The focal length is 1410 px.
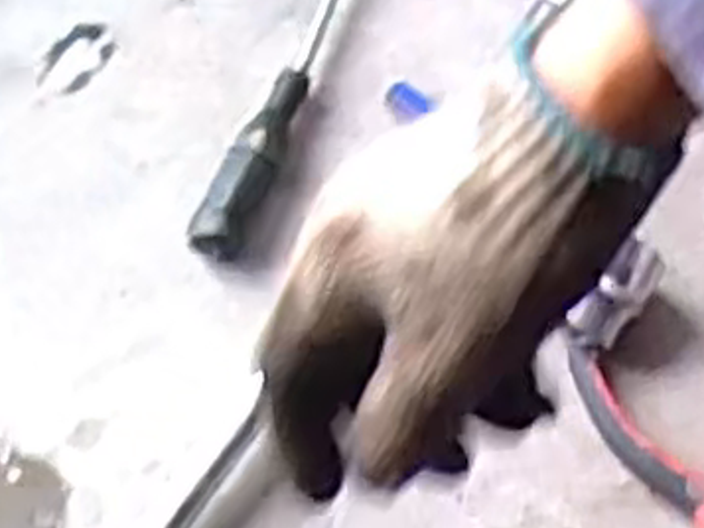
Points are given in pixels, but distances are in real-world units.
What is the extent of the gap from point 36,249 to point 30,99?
3.45 inches

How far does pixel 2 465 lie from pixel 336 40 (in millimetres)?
253

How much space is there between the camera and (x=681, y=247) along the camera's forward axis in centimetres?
60.7

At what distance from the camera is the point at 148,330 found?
1.979 feet

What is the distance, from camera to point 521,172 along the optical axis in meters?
0.369

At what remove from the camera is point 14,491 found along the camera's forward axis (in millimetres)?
568

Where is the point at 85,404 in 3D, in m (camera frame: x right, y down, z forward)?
(-0.110, 0.058, 0.585)

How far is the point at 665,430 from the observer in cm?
56.7

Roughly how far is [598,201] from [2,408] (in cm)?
31.2

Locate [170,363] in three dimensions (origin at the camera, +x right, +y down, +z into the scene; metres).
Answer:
(-0.076, 0.042, 0.593)

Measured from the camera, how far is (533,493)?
55.2 centimetres

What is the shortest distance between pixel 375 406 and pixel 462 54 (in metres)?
0.312

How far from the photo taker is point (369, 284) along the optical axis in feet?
1.259

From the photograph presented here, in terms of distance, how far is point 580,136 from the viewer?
367mm

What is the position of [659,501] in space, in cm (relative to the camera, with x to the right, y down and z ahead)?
(12.2, 9.4, 55.3)

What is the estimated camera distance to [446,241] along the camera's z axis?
37.5 centimetres
